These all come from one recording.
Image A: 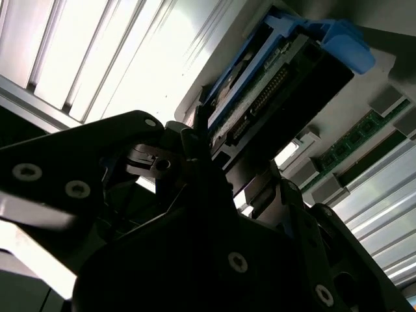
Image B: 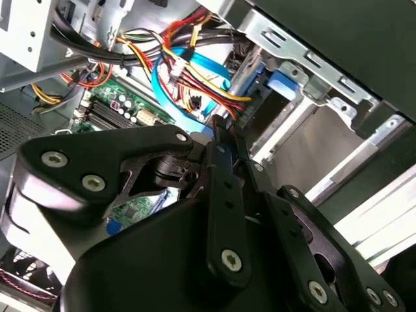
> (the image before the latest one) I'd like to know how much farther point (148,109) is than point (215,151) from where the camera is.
160 millimeters.
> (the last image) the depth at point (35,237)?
71 millimeters.
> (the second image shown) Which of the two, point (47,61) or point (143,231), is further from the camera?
Point (47,61).
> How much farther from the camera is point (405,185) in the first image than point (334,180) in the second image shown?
141 millimeters.
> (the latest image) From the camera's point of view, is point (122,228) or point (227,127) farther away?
Point (122,228).
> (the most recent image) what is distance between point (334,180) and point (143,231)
131 millimeters.
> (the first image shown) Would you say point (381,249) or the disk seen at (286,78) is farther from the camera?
Point (381,249).
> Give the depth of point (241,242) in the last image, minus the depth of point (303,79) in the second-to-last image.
-22 millimeters.
